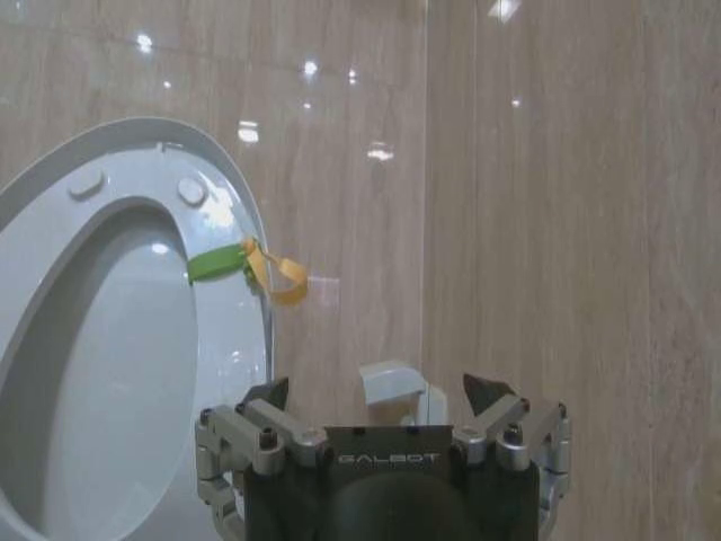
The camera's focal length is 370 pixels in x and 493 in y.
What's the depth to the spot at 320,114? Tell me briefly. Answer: 79.9 centimetres, roughly.
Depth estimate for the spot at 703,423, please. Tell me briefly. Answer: 22.0 centimetres.
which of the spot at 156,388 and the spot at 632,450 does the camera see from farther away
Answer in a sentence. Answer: The spot at 156,388 is more distant.
